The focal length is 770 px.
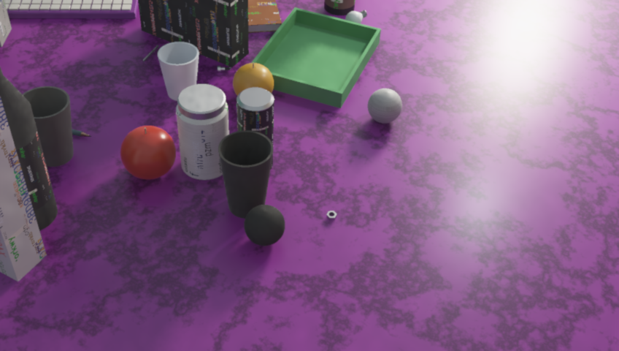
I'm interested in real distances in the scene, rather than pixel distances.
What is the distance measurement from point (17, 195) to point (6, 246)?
0.069 m

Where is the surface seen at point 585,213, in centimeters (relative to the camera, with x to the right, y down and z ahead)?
(41.1, 5.6, 114.3)

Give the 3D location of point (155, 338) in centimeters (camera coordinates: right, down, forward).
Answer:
(-19.0, 20.1, 95.0)

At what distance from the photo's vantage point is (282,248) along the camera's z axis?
3.494ft

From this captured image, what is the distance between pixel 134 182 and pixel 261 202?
203mm

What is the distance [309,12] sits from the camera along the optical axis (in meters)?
1.454

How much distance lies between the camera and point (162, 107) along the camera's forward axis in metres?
1.278

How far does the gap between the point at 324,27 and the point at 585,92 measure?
0.492 metres

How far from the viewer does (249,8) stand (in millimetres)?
1481

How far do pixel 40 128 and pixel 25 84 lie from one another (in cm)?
24.5

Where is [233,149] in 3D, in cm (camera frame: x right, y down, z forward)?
(-10.8, -3.7, 108.1)

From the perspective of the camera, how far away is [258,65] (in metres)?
1.272

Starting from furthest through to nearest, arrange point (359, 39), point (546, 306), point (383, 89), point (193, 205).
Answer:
point (359, 39)
point (383, 89)
point (193, 205)
point (546, 306)

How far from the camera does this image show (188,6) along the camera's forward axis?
133.5 cm

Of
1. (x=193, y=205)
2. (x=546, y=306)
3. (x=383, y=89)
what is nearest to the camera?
(x=546, y=306)

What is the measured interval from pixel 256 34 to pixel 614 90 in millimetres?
659

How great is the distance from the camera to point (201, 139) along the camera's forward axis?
1094mm

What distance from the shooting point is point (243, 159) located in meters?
1.099

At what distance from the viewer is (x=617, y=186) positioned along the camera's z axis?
118.9cm

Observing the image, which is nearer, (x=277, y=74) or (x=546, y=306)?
(x=546, y=306)

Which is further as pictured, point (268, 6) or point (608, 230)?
point (268, 6)

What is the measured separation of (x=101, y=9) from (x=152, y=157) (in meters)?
0.487
